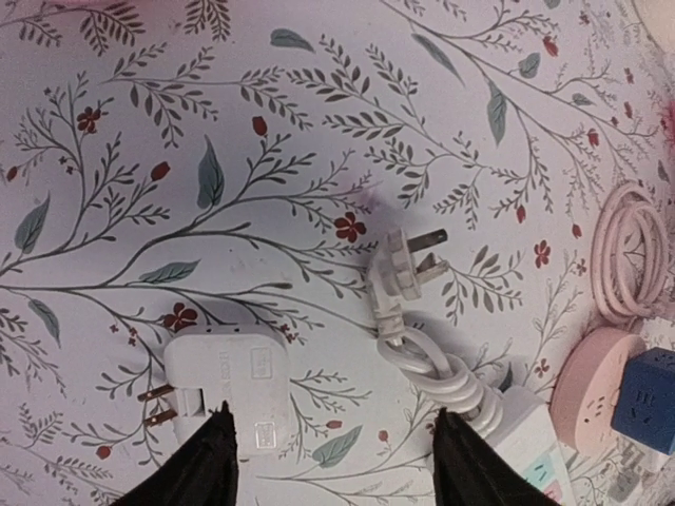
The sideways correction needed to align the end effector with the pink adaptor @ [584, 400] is seventeen centimetres right.
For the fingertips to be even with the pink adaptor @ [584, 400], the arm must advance six centimetres.
